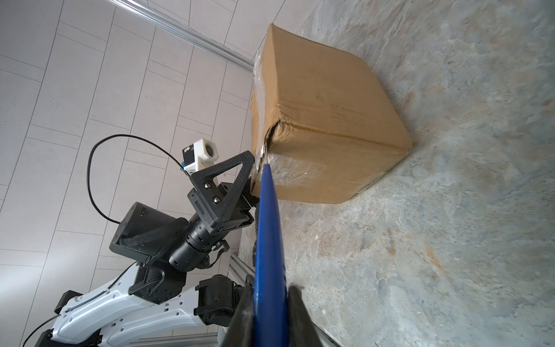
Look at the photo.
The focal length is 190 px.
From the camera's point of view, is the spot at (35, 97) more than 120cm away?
Nope

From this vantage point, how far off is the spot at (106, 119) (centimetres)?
64.1cm, roughly.

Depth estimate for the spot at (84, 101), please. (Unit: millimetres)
That's 621mm.

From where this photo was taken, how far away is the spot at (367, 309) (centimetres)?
Approximately 24.8cm.

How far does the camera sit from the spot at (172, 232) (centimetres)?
Maybe 27.4cm.

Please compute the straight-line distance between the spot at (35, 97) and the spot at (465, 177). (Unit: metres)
They're about 0.990m apart.

